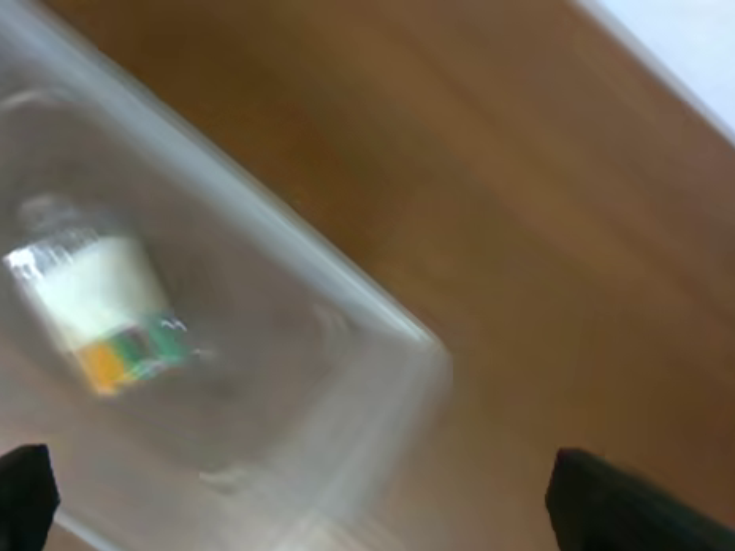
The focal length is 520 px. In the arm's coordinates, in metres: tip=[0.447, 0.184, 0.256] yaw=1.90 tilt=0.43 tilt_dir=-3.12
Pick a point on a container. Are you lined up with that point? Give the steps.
Container: pixel (317, 331)
Spot straight below the gripper: (245, 325)
Error right in the image: about 0.051 m
Error up in the image: about -0.005 m
Image right, in the arm's axes = (cos(yaw), sin(yaw)) = (cos(1.90), sin(1.90)) = (-0.323, 0.946)
Image up, in the arm's axes = (-sin(yaw), cos(yaw)) = (-0.946, -0.323)
Move = error right * image right + error up * image up = 0.051 * (-0.323, 0.946) + (-0.005) * (-0.946, -0.323) = (-0.012, 0.050) m
Goal = tip + move = (0.447, 0.184) + (-0.012, 0.050) = (0.435, 0.234) m
Length of the move = sqrt((-0.012)^2 + 0.050^2) = 0.051 m
Lined up (within 0.02 m)? 0.051 >= 0.02, so no
